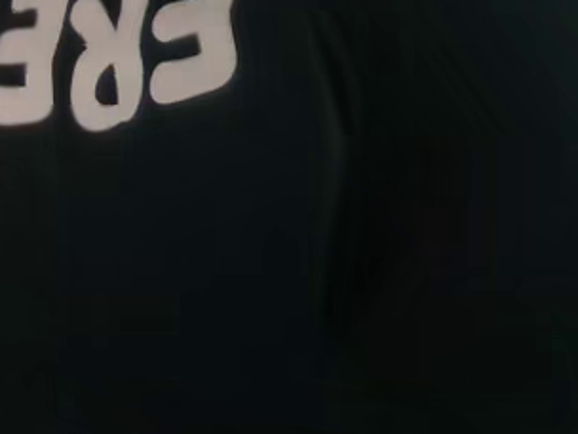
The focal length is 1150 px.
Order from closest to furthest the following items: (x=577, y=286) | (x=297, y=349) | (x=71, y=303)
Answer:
1. (x=577, y=286)
2. (x=297, y=349)
3. (x=71, y=303)

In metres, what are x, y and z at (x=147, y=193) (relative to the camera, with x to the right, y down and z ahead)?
(-0.043, -0.007, 0.359)

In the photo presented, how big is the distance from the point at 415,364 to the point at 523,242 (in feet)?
0.13

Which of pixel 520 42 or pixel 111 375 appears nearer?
pixel 520 42

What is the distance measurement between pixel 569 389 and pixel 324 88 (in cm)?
11.4

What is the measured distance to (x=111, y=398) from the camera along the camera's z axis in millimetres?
345

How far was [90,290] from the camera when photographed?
0.36 m

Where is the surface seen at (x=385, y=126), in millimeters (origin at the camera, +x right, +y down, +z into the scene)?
(26, -24, 307)

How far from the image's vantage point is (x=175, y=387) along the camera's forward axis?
1.085 ft

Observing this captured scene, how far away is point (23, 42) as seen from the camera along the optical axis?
41.5 centimetres

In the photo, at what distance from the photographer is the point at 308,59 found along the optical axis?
0.33 m

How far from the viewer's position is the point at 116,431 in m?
0.34

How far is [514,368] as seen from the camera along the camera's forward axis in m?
0.27

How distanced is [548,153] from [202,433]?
0.402ft

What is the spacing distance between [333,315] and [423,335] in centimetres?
2.9

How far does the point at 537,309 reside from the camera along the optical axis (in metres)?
0.27

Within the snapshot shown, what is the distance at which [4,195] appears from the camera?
401mm

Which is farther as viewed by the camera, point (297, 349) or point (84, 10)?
point (84, 10)

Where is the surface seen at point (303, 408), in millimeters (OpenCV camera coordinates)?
(4, 50, 301)

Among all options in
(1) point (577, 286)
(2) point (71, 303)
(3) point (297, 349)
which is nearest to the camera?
(1) point (577, 286)

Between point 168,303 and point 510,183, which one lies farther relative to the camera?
point 168,303

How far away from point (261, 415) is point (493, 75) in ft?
0.36

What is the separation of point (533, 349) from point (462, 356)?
0.062ft
